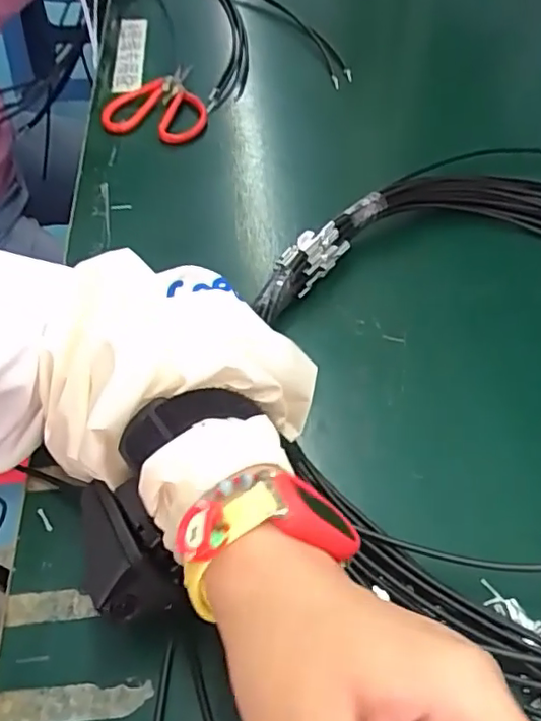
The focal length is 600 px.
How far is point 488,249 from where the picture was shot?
44.2 centimetres

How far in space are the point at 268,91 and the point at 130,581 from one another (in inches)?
46.20

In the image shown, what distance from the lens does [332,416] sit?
36.0cm

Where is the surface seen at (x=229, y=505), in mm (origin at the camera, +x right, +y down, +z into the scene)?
(-14, 49, 202)

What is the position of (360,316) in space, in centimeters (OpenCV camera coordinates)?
(6.2, -3.0, 41.1)

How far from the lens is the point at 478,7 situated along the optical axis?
0.86 meters

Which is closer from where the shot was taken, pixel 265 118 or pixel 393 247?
pixel 393 247

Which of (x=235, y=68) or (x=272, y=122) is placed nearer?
(x=235, y=68)

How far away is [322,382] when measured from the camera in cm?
37.3

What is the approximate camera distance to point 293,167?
1443 millimetres

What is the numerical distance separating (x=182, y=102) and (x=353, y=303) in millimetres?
313

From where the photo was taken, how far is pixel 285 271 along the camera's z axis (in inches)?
15.64

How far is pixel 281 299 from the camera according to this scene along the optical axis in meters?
0.40

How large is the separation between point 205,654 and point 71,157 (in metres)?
0.81

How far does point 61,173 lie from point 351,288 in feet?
2.14

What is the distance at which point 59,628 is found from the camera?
0.28 m

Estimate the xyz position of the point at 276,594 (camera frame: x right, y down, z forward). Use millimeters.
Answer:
(2, 71, 177)

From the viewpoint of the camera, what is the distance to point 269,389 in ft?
0.90

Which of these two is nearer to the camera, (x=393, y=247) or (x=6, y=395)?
(x=6, y=395)

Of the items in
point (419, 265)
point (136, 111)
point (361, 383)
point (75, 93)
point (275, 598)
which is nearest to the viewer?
point (275, 598)

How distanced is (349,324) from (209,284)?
12.8cm

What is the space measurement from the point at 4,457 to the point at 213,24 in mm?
753

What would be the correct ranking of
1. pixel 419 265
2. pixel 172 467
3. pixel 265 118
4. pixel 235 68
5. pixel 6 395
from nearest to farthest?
1. pixel 172 467
2. pixel 6 395
3. pixel 419 265
4. pixel 235 68
5. pixel 265 118
